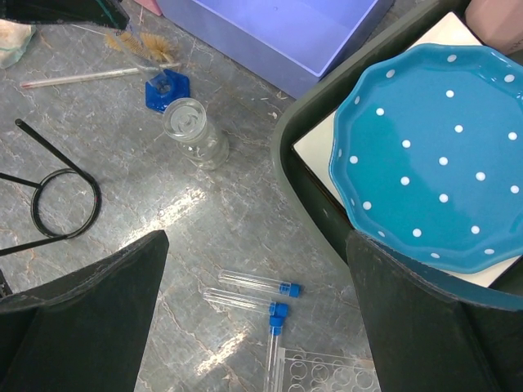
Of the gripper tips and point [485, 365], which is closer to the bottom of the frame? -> Point [485, 365].
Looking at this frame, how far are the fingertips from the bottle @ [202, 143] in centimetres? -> Approx. 16.5cm.
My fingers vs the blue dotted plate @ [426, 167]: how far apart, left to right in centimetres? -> 15.0cm right.
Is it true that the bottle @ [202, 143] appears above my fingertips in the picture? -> Yes.
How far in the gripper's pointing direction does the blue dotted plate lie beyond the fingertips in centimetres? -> Approx. 12.0cm.
